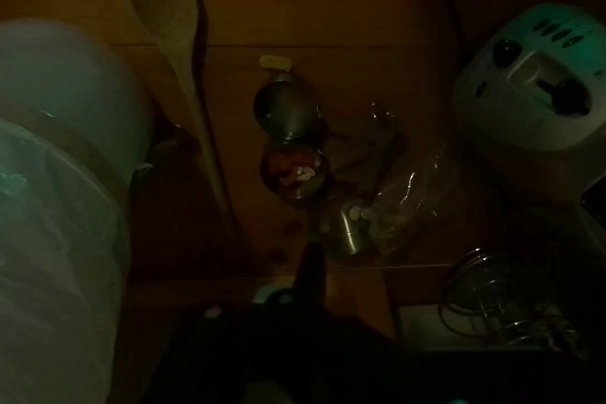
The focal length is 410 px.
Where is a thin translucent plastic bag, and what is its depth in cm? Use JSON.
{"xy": [411, 198], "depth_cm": 49.1}
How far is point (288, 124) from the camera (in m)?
0.433
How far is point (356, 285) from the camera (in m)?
0.570
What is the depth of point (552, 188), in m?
0.352
